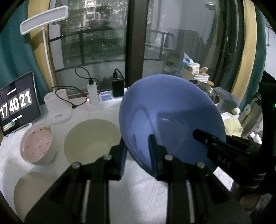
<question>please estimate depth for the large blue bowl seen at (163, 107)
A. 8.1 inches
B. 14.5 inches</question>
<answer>A</answer>
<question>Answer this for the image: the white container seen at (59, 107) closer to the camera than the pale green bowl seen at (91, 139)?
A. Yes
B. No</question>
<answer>B</answer>
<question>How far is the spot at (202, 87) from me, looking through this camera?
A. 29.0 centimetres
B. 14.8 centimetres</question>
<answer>A</answer>
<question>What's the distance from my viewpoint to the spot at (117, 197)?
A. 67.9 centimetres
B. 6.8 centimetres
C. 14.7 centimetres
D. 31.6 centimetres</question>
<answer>C</answer>
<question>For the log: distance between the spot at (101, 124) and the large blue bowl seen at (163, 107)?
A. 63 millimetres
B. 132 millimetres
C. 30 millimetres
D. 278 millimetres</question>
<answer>B</answer>
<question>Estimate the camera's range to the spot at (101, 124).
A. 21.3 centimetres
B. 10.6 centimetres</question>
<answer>A</answer>
